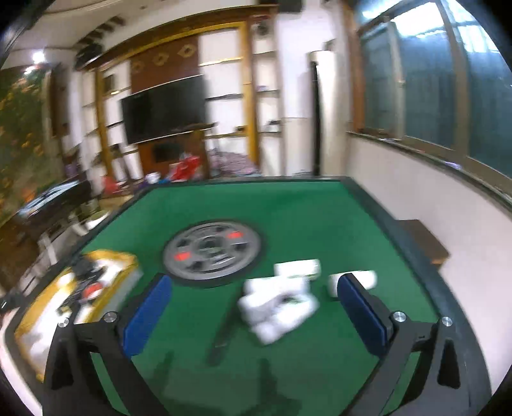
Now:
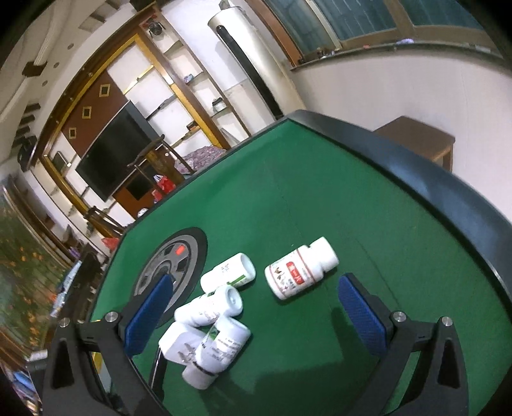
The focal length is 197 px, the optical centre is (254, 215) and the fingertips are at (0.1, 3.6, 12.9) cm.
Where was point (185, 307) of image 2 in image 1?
[261, 280]
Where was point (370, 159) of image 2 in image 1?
[393, 240]
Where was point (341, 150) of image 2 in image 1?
[374, 224]
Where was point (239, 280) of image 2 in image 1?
[311, 276]
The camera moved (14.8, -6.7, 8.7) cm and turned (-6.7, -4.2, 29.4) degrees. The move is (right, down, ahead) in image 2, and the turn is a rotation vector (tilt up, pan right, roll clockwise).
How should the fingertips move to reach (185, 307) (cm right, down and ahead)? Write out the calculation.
Match in image 1: (261, 280)
Lens distortion: too large to triangulate
Depth ≈ 19.4 cm
Right of the camera ≈ -7.8 cm
Down from the camera ≈ 10.3 cm
Offset = (right, down, depth) − fingertips = (-7.8, 10.3, 19.4) − (0.1, 3.6, 12.9) = (-7.9, 6.7, 6.5) cm
Between the fingers? no
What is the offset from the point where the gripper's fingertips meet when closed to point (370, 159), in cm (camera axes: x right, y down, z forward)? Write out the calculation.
Match in image 1: (393, 240)
Lens distortion: too large to triangulate
Depth ≈ 23.1 cm
Right of the camera ≈ 15.9 cm
Down from the camera ≈ -7.8 cm
Offset = (right, down, depth) − fingertips = (15.9, -7.8, 23.1) − (0.1, 3.6, 12.9) = (15.8, -11.4, 10.2) cm
Between the fingers? no
